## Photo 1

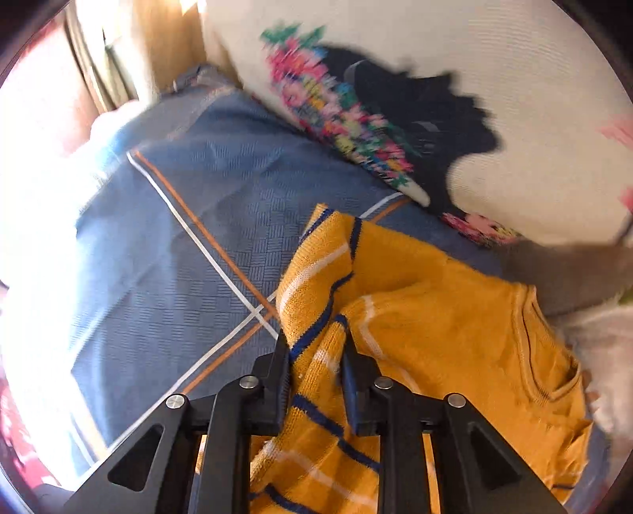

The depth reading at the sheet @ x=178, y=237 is 172 millimeters.
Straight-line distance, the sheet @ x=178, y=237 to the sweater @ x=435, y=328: 197 millimeters.
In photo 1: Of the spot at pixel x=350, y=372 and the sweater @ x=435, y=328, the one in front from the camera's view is the spot at pixel x=350, y=372.
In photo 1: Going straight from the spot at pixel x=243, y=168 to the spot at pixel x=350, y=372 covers 175 millimeters.
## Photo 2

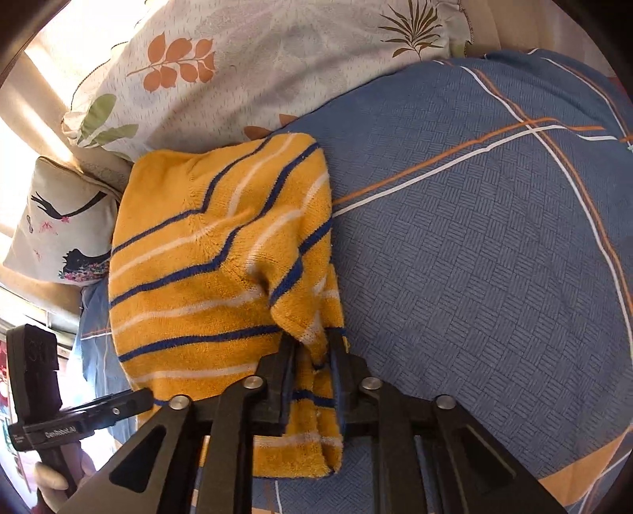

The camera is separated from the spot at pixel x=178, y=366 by 115 millimeters.
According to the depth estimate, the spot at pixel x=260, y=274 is 113 millimeters from the camera.
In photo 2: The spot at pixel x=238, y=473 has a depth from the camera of 41 millimeters.
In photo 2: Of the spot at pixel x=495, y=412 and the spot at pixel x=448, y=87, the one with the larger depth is the spot at pixel x=448, y=87.
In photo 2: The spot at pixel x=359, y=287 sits 130 millimeters from the camera.
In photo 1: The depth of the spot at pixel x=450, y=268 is 151 millimeters.
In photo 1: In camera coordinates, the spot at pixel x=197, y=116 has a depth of 200 millimeters.
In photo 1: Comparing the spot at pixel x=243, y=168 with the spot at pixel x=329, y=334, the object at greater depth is the spot at pixel x=243, y=168.
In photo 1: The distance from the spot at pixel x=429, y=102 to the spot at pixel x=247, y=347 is 172 millimeters.
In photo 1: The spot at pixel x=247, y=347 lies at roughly 149 millimeters from the camera.
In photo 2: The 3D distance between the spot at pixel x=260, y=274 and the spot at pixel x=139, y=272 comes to 95 millimeters.
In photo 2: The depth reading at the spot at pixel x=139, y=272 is 134 millimeters.
